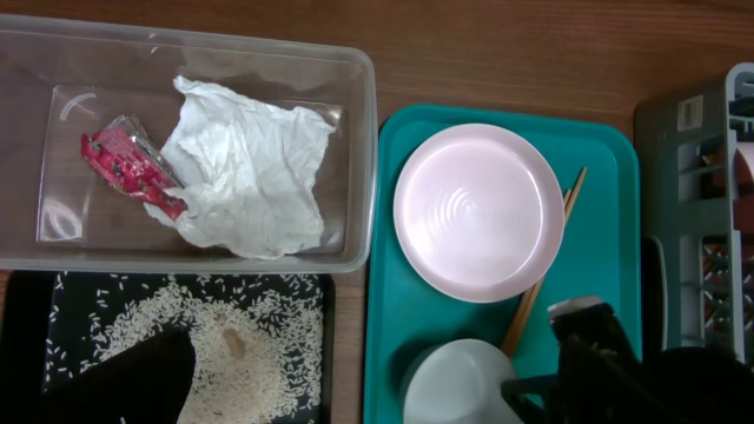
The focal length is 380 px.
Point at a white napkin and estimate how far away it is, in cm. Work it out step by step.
Location: (244, 147)
Edge pixels: (162, 155), (312, 189)
Apparent size = sqrt((312 - 162)^2 + (189 - 155)^2) = 154 px
True size ≈ 14.7 cm
Distance from the camera = focal length * true size / apparent size = 380 * 14.7 / 154 = 36.3 cm
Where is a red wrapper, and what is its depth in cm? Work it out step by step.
Location: (119, 152)
Edge pixels: (114, 187), (160, 155)
Apparent size = sqrt((160 - 114)^2 + (187 - 155)^2) = 56 px
True size ≈ 4.9 cm
Distance from the camera = focal length * true size / apparent size = 380 * 4.9 / 56 = 33.3 cm
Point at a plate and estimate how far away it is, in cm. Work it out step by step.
Location: (477, 206)
Edge pixels: (478, 124), (478, 302)
Apparent size = 302 - 124 = 178 px
True size ≈ 18.8 cm
Distance from the camera = focal length * true size / apparent size = 380 * 18.8 / 178 = 40.1 cm
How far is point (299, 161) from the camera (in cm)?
38.5
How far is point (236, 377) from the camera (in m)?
0.365
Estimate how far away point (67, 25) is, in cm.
29.1
